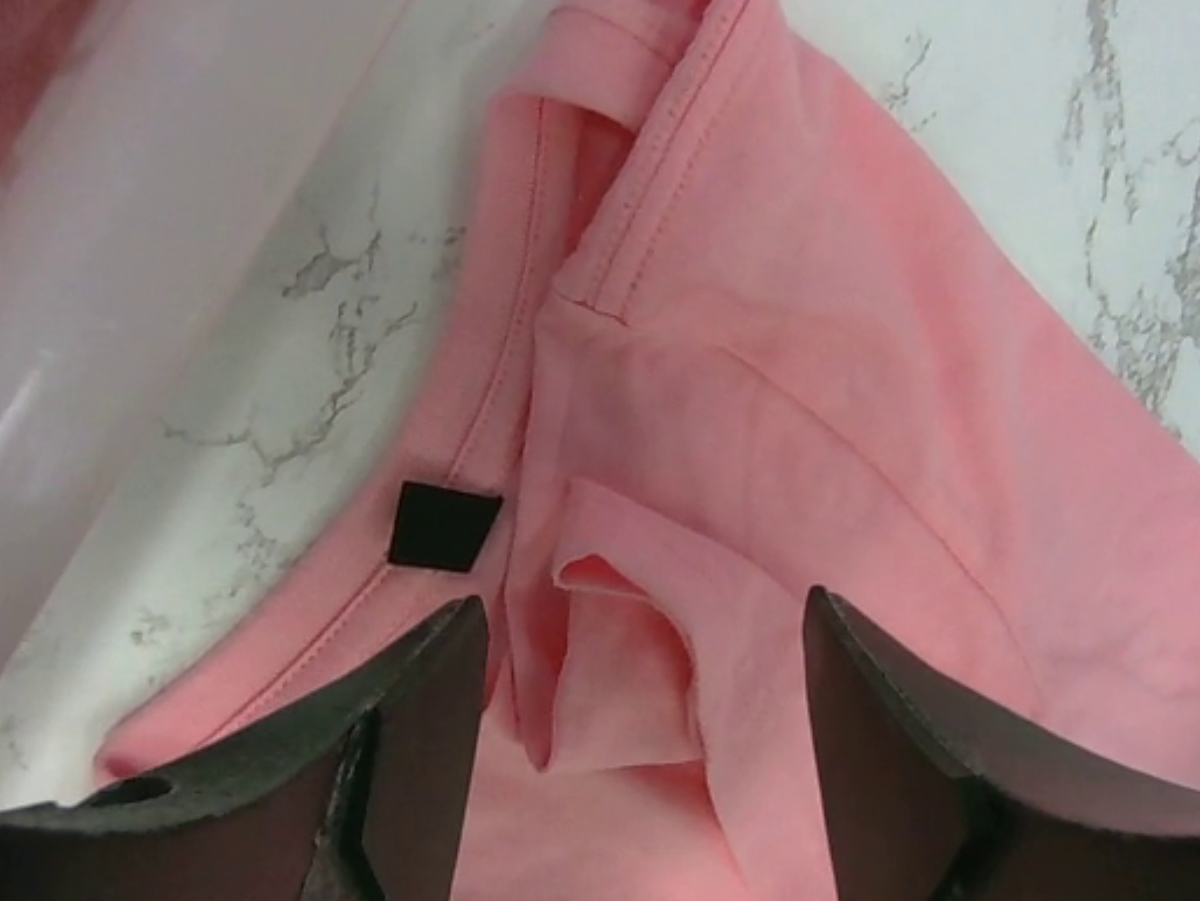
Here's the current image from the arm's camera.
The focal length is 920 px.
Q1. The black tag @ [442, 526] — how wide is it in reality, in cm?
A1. 1.8

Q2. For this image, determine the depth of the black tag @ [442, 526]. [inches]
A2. 6.8

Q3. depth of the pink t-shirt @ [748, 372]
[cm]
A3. 19.6

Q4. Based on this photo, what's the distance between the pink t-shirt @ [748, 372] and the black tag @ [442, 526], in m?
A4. 0.072

